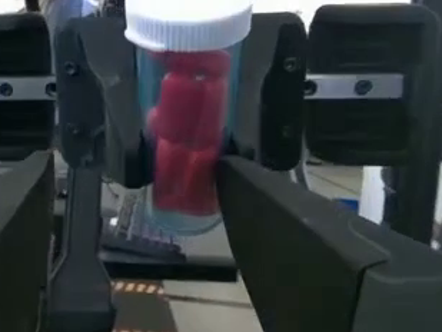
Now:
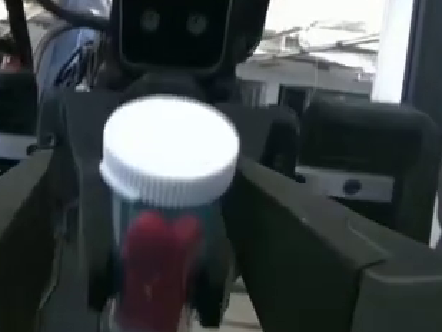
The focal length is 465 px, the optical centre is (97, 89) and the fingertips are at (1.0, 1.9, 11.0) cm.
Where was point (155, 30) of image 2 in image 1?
out of view
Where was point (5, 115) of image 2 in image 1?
[20, 61]
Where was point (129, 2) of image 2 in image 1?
out of view
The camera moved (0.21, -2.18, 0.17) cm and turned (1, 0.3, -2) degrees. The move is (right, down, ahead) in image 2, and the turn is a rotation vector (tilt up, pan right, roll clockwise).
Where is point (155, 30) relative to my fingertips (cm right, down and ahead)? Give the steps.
In image 1: out of view, so can't triangulate
Estimated depth ≈ 18.3 cm
Right of the camera = (x - centre x) · depth / focal length = (155 - 97) · 18.3 / 465 = 2.3 cm
Down from the camera = (y - centre y) · depth / focal length = (30 - 89) · 18.3 / 465 = -2.3 cm
Offset = (right, down, depth) - fingertips = (2.3, -2.3, 18.3) - (1.0, 1.9, 11.0) = (1.3, -4.2, 7.3) cm
If I closed now, would that point be between the fingertips? no
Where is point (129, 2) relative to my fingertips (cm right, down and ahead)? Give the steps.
In image 1: out of view, so can't triangulate
Estimated depth ≈ 17.8 cm
Right of the camera = (x - centre x) · depth / focal length = (129 - 97) · 17.8 / 465 = 1.2 cm
Down from the camera = (y - centre y) · depth / focal length = (2 - 89) · 17.8 / 465 = -3.3 cm
Offset = (right, down, depth) - fingertips = (1.2, -3.3, 17.8) - (1.0, 1.9, 11.0) = (0.2, -5.2, 6.8) cm
If I closed now, would that point be between the fingertips? no
